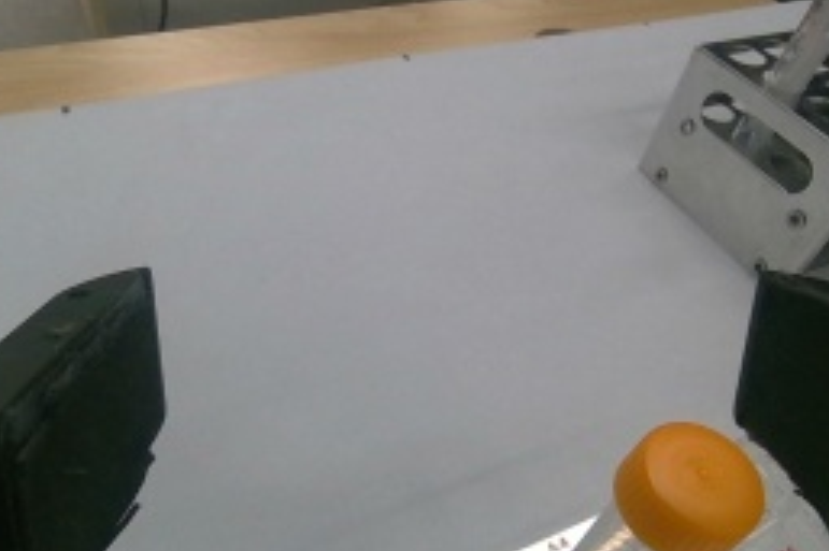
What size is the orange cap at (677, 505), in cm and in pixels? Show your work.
Real span ≈ 2.1 cm
Edges: (644, 539), (737, 445)
Span in pixels = √((737 - 644)² + (539 - 445)²) = 132 px
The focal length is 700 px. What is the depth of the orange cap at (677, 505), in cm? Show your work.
Depth = focal length × real span / span in pixels = 700 × 2.1 / 132 = 11.1 cm
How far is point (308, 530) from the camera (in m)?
0.223
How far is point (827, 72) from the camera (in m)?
0.323
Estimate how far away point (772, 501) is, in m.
0.248
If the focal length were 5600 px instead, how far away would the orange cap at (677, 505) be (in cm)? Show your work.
Depth = focal length × real span / span in pixels = 5600 × 2.1 / 132 = 89.1 cm
